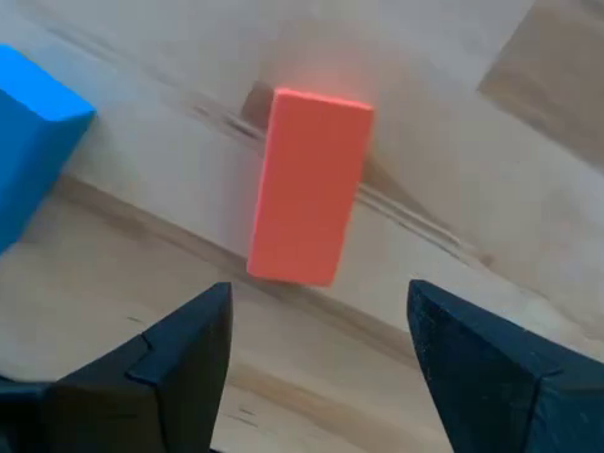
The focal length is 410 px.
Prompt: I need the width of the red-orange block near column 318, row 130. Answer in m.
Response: 0.029 m

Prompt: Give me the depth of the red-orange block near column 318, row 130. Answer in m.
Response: 0.119 m

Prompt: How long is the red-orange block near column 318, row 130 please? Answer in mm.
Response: 60 mm

